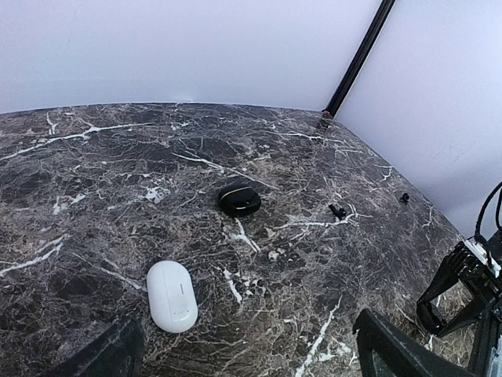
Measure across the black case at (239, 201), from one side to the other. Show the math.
Actual size ≈ 4.2 cm
Opposite edges: (231, 185), (246, 215)
Size in the image = √((246 - 231)² + (215 - 185)²) = 34 px
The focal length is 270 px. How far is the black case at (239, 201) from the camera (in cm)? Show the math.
Distance = focal length × actual size / size in the image = 270 × 4.2 / 34 = 33.4 cm
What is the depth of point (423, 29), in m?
0.617
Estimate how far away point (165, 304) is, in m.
0.195
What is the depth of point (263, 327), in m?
0.233
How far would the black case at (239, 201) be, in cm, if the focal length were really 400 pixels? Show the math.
Distance = focal length × actual size / size in the image = 400 × 4.2 / 34 = 49.4 cm
